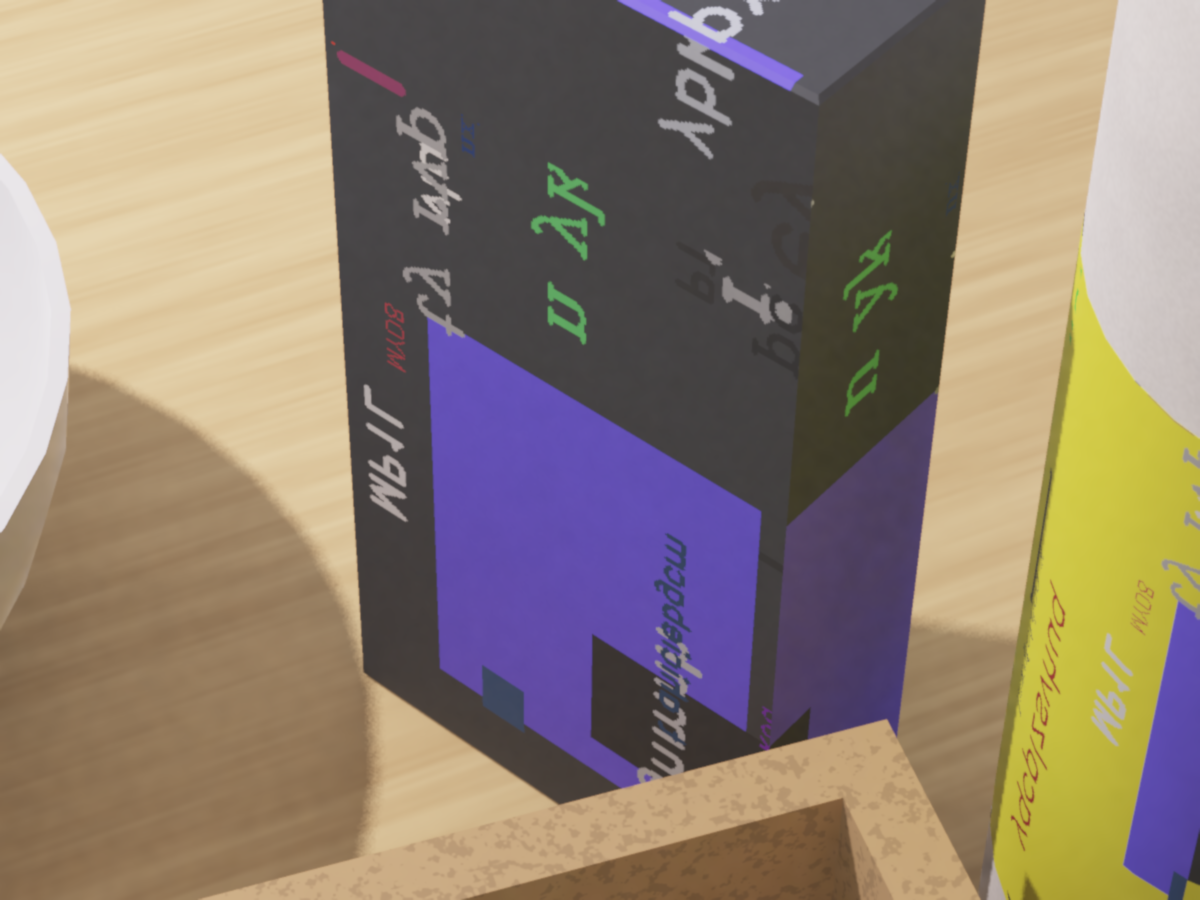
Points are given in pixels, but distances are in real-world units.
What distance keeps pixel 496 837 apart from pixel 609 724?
0.075m

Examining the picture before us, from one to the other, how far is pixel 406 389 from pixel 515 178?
59 mm

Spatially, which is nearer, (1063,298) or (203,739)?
(203,739)

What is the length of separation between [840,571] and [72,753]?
0.478 feet

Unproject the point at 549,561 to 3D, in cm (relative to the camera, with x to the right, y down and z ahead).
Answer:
(-0.8, 1.7, 49.7)

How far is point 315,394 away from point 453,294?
136 mm

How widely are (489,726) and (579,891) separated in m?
0.101

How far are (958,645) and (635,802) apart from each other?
13.4cm

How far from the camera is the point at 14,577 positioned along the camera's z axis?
492 mm

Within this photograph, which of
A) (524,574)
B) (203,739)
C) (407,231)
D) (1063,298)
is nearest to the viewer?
(407,231)

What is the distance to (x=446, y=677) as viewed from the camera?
539mm

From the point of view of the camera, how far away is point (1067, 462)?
0.416 m

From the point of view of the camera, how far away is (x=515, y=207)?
1.481ft

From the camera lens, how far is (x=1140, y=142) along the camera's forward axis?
0.371 meters

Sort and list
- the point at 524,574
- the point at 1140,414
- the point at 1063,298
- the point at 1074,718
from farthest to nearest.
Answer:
the point at 1063,298, the point at 524,574, the point at 1074,718, the point at 1140,414

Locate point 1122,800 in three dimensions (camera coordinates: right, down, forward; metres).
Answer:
(0.069, 0.046, 0.431)

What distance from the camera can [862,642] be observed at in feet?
1.626

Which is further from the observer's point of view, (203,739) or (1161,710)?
(203,739)

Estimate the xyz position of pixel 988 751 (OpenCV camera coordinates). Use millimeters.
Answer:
(65, 51, 548)

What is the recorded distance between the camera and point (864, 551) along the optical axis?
0.479 metres

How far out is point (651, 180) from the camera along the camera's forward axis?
1.404 feet

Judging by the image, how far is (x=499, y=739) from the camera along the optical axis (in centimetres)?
53.9
